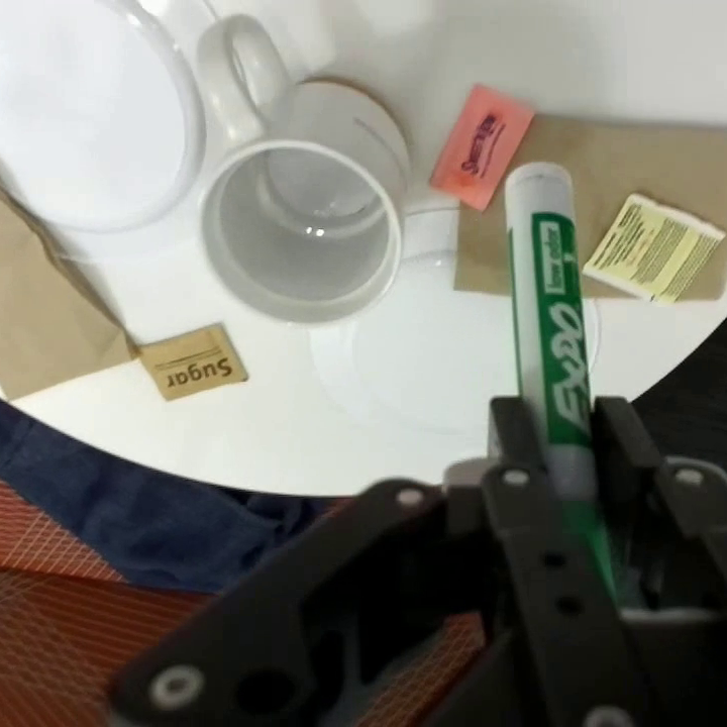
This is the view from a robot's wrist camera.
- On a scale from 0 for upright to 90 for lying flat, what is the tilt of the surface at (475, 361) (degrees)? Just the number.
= 90
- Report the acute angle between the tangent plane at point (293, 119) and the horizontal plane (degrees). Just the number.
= 90
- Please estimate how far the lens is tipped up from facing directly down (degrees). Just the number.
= 36
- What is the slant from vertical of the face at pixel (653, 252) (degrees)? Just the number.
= 88
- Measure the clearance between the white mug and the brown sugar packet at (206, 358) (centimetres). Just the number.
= 10.2
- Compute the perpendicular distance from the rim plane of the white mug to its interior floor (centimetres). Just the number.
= 9.8
